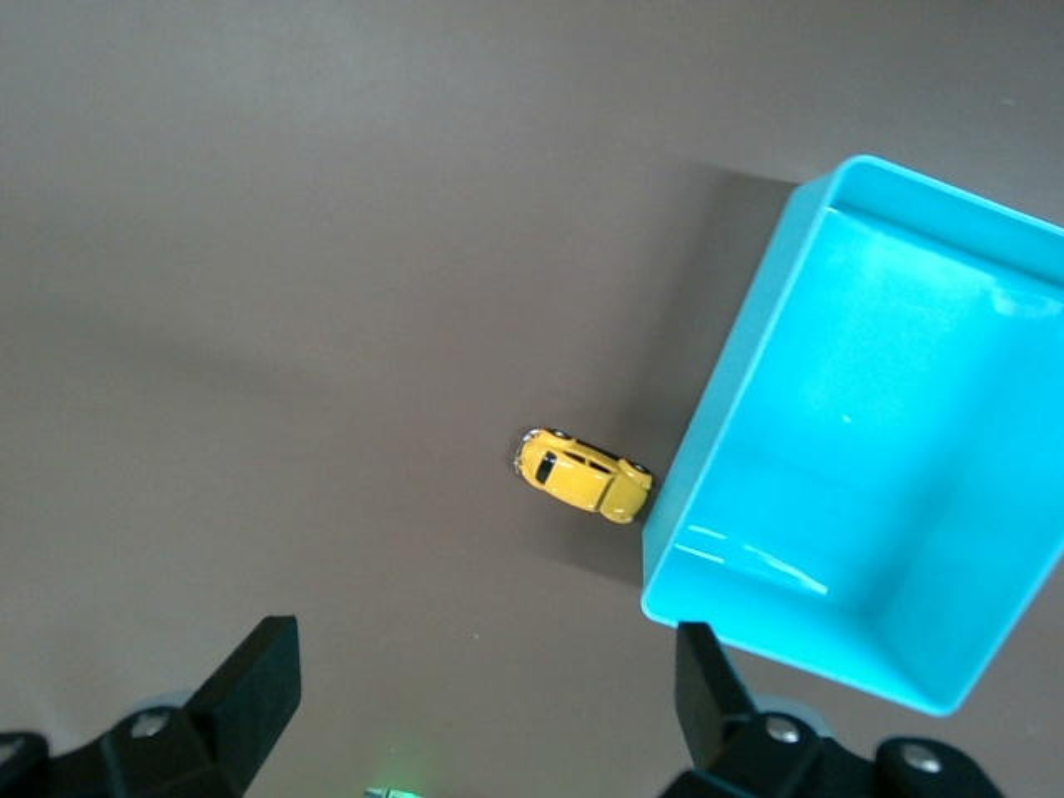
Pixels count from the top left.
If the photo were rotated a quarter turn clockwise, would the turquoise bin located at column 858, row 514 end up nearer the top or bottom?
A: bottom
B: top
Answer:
A
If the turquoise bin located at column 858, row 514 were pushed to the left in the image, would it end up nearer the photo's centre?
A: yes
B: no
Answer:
A
